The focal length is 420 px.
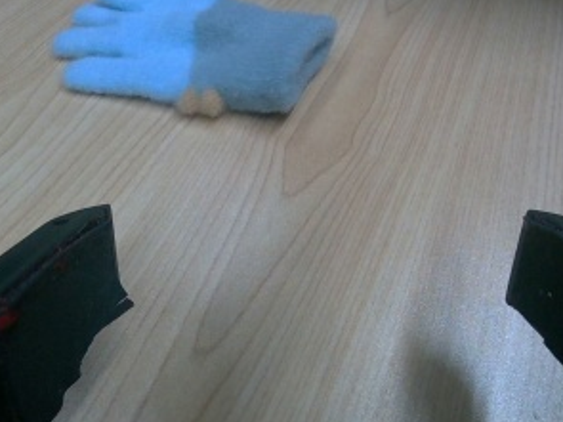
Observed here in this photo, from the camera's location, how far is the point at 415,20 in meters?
0.207

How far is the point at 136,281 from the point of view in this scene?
12.3 centimetres

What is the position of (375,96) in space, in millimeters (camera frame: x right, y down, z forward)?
(39, -48, 173)

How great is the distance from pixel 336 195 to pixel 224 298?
0.170 ft

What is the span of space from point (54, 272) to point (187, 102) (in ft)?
0.358

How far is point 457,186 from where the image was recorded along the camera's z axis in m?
0.144

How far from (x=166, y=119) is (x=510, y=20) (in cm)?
17.5

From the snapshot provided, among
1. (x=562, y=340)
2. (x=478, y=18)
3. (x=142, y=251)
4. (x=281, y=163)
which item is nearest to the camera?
(x=562, y=340)

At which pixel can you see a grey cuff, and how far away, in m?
(201, 39), 0.177 m

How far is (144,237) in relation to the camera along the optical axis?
13.3 cm

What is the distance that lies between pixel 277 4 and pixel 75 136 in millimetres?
126

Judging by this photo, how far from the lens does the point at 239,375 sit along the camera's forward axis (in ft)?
0.352

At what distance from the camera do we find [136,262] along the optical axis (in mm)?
128

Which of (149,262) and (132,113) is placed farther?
(132,113)

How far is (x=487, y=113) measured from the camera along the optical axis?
0.544 feet

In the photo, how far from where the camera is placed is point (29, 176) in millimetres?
149

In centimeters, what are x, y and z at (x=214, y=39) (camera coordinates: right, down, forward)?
(-2.9, -7.3, 17.6)

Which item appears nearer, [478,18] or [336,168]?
[336,168]
